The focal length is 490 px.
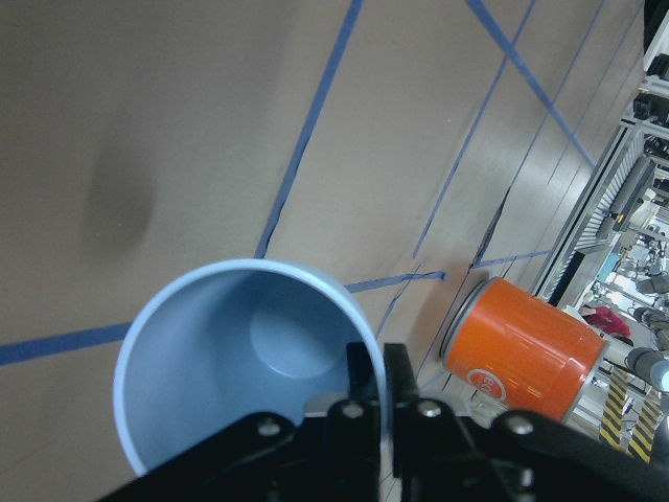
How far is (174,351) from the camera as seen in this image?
0.17m

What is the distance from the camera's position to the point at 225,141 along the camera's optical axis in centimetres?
23.5

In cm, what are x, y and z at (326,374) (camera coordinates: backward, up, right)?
(-21.7, -5.6, -0.7)

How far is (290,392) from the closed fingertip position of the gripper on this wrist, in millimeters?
66

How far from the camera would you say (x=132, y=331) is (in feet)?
0.45

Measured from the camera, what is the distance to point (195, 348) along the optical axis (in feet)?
0.59

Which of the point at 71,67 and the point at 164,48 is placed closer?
the point at 71,67

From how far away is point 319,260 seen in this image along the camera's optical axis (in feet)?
1.17

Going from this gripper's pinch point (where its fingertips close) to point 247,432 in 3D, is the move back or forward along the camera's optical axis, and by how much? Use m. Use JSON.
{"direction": "back", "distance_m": 0.057}

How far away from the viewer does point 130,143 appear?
7.71 inches

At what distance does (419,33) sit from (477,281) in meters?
0.53

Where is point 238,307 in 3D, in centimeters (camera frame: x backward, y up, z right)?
(-20.5, -2.5, -4.4)

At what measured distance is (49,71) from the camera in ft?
0.53

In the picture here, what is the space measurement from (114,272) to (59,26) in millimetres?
104

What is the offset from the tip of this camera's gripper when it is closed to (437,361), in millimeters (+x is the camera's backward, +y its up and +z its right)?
(-660, -149, 147)

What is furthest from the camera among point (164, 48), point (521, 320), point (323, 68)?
point (521, 320)

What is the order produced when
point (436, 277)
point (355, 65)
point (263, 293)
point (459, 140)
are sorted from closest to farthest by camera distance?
point (263, 293), point (355, 65), point (459, 140), point (436, 277)

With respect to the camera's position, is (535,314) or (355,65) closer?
(355,65)

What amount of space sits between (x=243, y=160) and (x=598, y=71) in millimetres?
711

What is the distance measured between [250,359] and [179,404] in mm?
48

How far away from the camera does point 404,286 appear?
0.52m

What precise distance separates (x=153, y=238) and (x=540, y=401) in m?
0.64

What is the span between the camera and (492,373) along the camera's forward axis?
73.5cm

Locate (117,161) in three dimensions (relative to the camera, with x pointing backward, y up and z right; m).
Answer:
(-0.195, 0.035, -0.090)

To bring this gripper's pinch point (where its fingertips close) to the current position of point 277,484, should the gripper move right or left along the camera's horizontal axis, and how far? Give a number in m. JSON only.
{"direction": "left", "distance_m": 0.025}

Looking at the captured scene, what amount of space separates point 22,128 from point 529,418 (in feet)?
0.57
